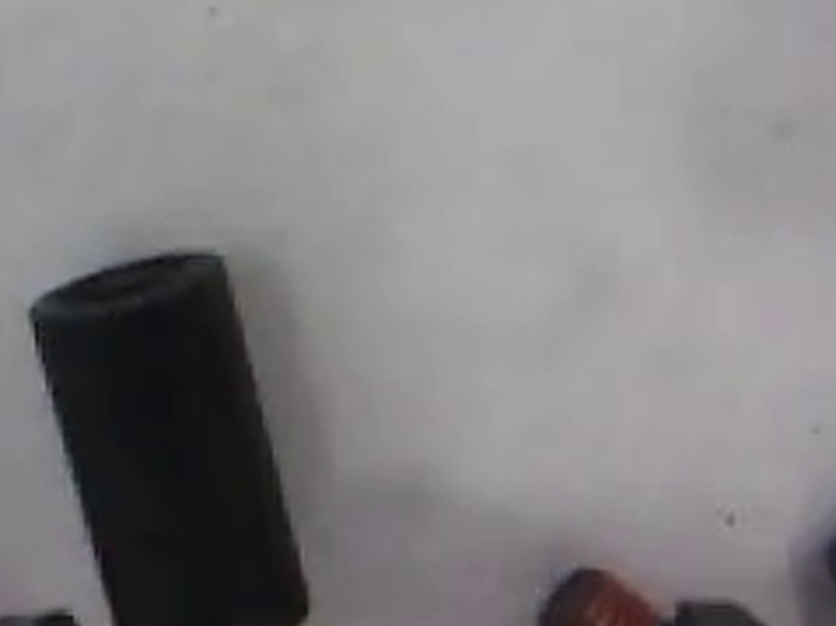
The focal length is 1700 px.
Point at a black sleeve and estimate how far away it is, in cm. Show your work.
Position in the image: (169, 456)
Opposite edges: (78, 492), (267, 440)
Apparent span = sqrt((267 - 78)^2 + (492 - 440)^2) = 196 px
Physical span: about 1.7 cm
Depth = focal length * physical span / apparent span = 1700 * 1.7 / 196 = 14.7 cm
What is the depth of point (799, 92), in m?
0.16
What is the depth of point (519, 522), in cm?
17.0
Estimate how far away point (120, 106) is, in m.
0.16
